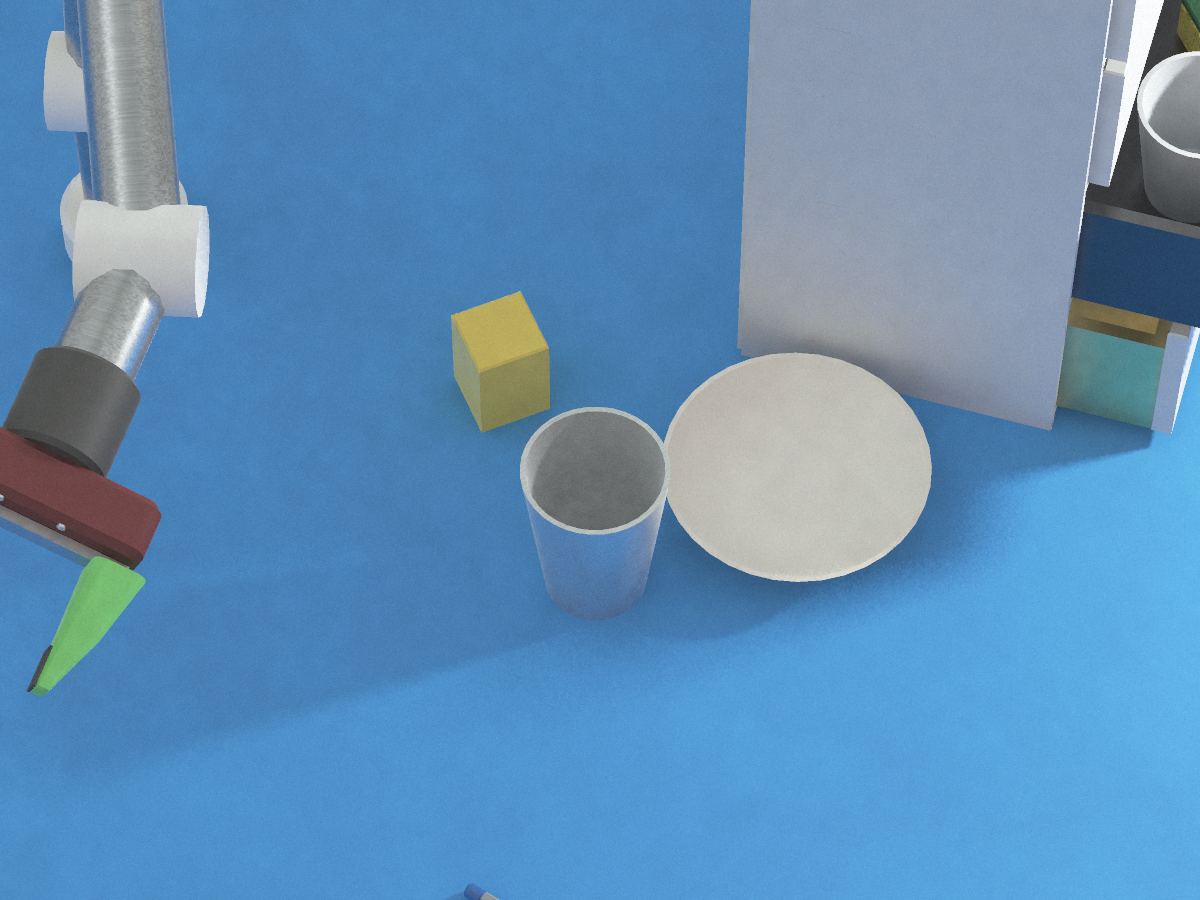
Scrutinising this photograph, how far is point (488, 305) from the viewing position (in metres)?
2.85

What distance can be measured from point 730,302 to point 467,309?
0.513 feet

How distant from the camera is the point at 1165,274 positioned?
108.17 inches

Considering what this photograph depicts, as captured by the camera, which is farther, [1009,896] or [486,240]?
[486,240]

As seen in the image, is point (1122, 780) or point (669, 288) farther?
point (669, 288)

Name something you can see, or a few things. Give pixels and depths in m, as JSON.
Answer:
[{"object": "cup", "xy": [595, 507], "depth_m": 2.826}, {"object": "block", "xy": [501, 361], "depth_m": 2.834}]

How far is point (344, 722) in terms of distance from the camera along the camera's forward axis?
9.132 feet

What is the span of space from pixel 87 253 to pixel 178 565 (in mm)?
373

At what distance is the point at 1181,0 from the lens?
9.517 ft

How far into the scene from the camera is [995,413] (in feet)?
9.48

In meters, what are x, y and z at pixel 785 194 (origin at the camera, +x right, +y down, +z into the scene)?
(0.104, -0.143, 2.767)

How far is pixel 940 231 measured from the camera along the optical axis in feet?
9.03

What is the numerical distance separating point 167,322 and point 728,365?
1.095 feet

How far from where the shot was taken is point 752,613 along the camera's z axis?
2821 millimetres

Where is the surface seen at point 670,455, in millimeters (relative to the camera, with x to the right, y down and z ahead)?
(41, 3, 2842)

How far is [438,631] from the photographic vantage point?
281.5 cm

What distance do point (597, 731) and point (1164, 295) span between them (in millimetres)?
401
